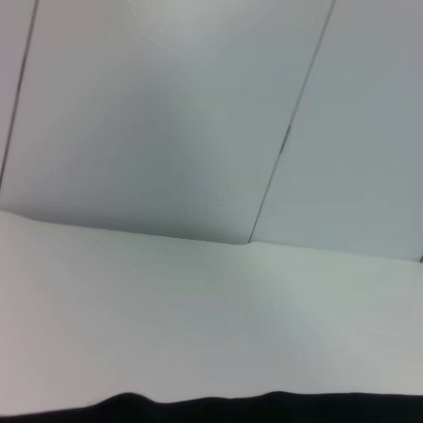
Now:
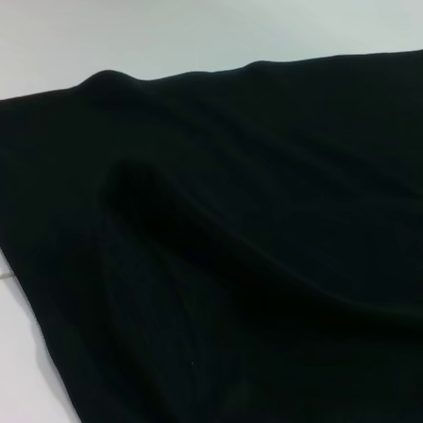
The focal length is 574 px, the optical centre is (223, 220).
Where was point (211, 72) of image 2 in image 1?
[229, 398]
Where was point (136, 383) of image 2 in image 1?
out of view
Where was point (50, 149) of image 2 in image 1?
out of view
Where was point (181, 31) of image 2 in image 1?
[206, 329]
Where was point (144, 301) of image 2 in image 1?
out of view
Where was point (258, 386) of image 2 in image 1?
out of view
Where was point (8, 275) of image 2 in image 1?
out of view
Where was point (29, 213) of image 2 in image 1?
out of view
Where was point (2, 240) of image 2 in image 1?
out of view
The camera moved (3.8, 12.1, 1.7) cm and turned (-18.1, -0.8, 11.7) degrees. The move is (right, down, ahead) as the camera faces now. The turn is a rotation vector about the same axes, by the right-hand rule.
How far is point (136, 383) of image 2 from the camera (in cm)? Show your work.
Same point in image 1: out of view, so can't triangulate
Depth by eye ≈ 24.3 cm
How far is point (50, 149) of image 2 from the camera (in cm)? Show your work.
Same point in image 1: out of view, so can't triangulate
Depth by eye ≈ 38.6 cm
